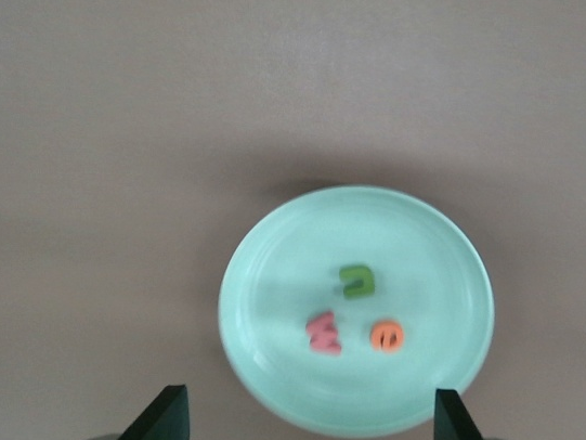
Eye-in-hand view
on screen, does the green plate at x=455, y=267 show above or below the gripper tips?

Above.

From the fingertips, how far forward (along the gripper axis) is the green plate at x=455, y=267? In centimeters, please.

14.6 centimeters.

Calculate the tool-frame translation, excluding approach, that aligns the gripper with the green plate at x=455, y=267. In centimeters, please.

9.5 centimeters to the right, then 2.6 centimeters up.

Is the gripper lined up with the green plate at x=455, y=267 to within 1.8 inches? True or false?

False

